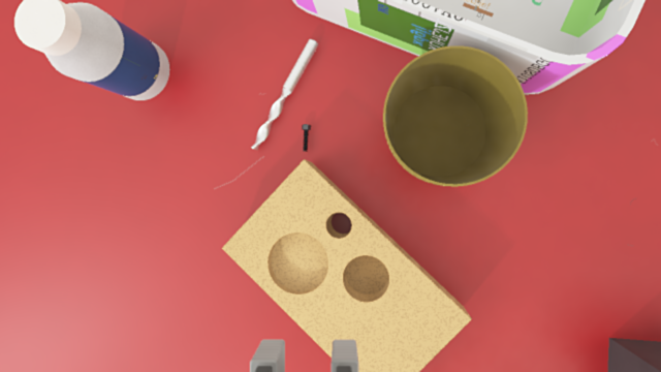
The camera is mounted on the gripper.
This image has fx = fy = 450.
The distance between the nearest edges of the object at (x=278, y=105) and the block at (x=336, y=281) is 3.5 centimetres.
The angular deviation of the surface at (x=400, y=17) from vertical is 0°.
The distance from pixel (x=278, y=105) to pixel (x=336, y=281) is 13.2 centimetres.
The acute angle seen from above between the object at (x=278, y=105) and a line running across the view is 60°.
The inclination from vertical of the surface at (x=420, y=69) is 4°.
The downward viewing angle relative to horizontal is 83°.
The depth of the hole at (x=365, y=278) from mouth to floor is 2.1 centimetres.
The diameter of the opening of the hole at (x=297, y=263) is 4.1 centimetres.
